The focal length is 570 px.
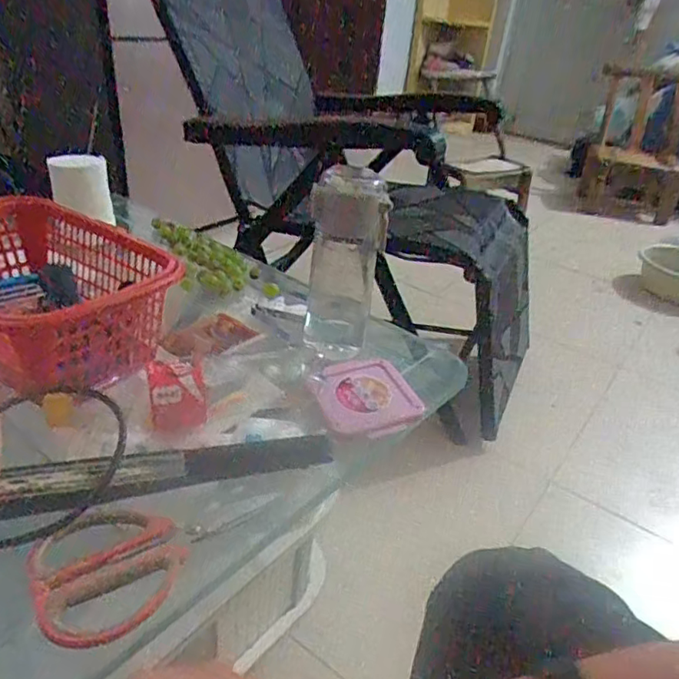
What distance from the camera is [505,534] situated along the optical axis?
1269 mm

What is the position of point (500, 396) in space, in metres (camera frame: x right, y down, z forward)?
(0.375, 0.133, 1.328)

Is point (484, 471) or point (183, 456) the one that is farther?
point (484, 471)

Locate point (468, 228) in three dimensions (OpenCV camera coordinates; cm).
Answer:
(29.0, -24.9, 127.7)

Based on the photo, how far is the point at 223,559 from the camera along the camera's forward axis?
43.0 cm

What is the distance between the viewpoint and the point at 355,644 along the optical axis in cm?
87.2

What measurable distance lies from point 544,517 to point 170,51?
121.2cm

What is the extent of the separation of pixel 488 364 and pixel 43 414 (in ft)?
3.195

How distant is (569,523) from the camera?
3.957ft

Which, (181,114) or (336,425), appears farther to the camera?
(181,114)

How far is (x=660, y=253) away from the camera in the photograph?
2297 mm

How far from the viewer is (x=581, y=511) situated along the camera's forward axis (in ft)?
3.948

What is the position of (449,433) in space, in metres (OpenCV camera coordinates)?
(0.247, 0.211, 1.277)

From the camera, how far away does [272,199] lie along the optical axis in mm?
1157

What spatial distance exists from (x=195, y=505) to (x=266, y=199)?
2.708 ft

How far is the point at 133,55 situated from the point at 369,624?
1.195 m

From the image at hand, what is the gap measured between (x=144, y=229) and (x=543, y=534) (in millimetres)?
1004

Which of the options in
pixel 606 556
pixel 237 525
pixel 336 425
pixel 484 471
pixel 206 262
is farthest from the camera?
pixel 484 471

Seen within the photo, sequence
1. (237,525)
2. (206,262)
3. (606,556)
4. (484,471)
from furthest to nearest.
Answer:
(484,471)
(606,556)
(206,262)
(237,525)

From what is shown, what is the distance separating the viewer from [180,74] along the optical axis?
1112mm

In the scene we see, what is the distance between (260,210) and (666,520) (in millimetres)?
1071

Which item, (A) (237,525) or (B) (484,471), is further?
(B) (484,471)

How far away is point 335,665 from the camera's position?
0.843m
